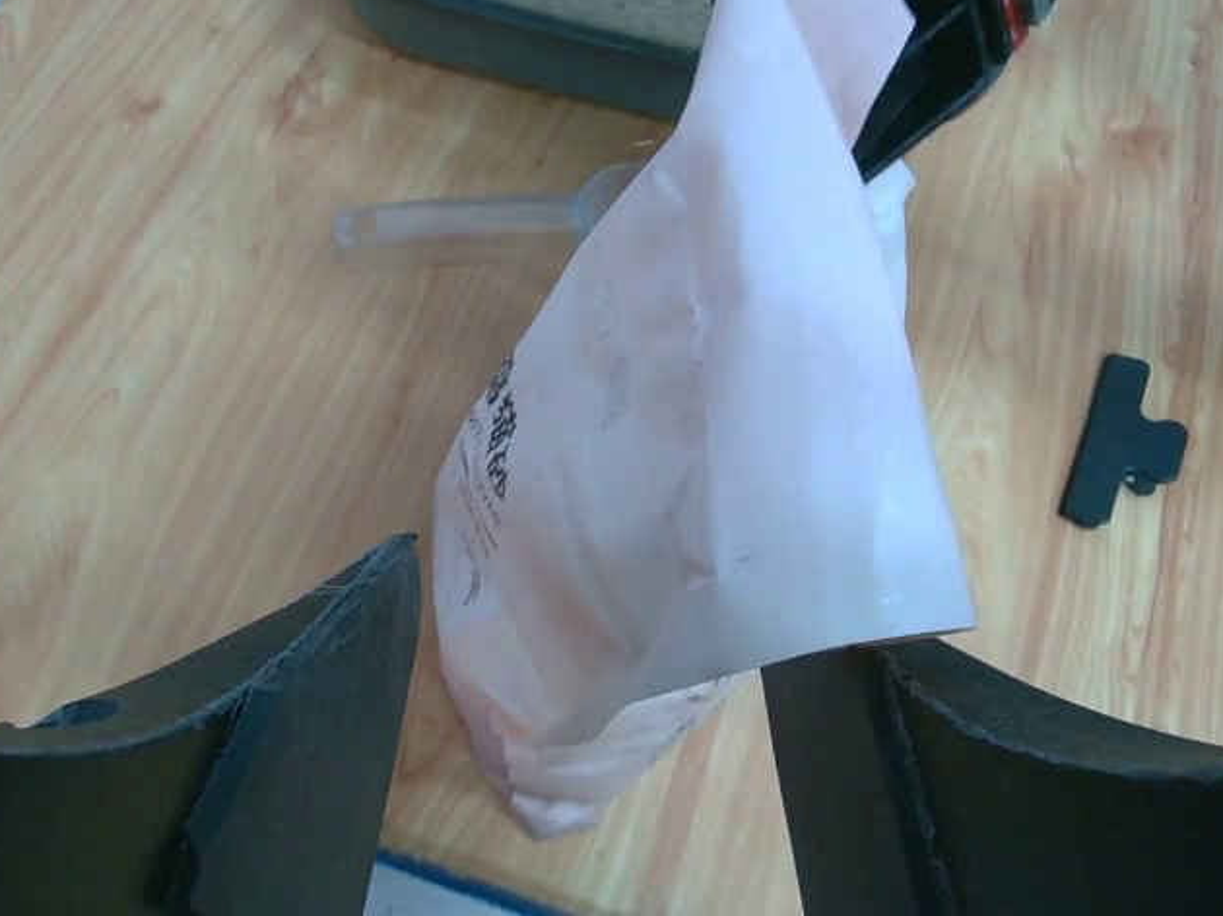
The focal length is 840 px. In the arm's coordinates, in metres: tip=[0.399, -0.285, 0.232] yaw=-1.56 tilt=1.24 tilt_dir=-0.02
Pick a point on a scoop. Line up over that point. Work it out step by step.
Scoop: at (431, 231)
Going straight down, the gripper lands at: (530, 672)
Offset right in the image ≈ -0.052 m
Offset up in the image ≈ 0.189 m
Image right, in the arm's axes = (cos(yaw), sin(yaw)) = (cos(-1.56), sin(-1.56)) = (0.011, -1.000)
Image up, in the arm's axes = (-sin(yaw), cos(yaw)) = (1.000, 0.011)
Move = offset right · image right + offset up · image up = -0.052 · (0.011, -1.000) + 0.189 · (1.000, 0.011) = (0.188, 0.054) m
New position = tip + move = (0.399, -0.285) + (0.188, 0.054) = (0.587, -0.231) m
Length of the move = √(0.188² + 0.054²) = 0.196 m
Already lined up (within 0.02 m)? 0.196 ≥ 0.02, so no
